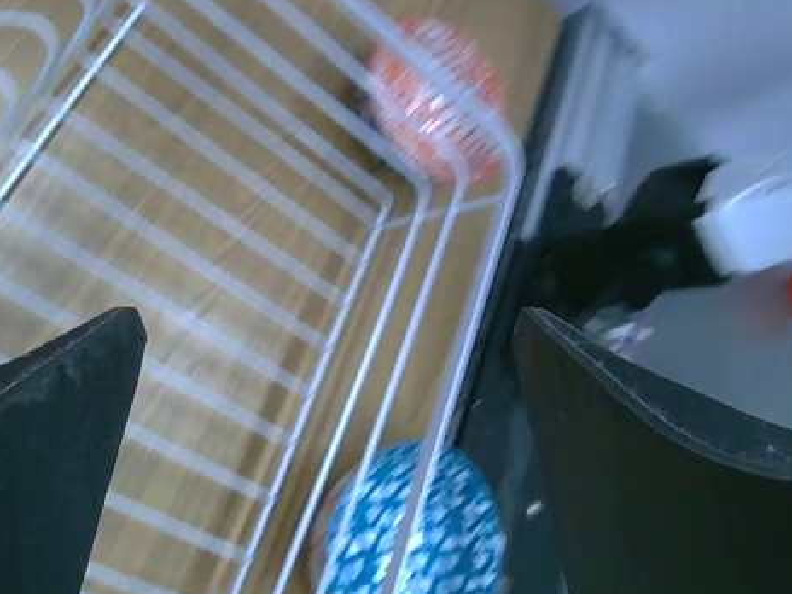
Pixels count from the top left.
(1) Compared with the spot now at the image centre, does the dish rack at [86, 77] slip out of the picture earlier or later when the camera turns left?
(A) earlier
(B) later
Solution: (B) later
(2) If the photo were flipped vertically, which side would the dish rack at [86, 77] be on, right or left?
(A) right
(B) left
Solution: (B) left
